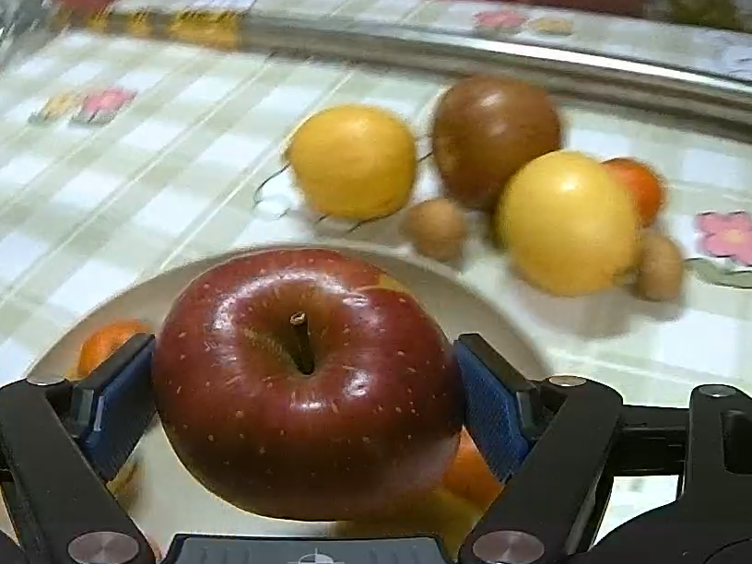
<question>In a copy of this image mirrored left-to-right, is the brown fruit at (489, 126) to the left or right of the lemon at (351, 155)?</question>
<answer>left</answer>
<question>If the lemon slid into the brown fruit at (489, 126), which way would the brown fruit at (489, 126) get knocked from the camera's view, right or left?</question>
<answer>right</answer>
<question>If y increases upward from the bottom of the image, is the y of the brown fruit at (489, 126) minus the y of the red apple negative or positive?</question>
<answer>positive</answer>
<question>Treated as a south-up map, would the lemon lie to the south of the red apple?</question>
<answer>yes</answer>
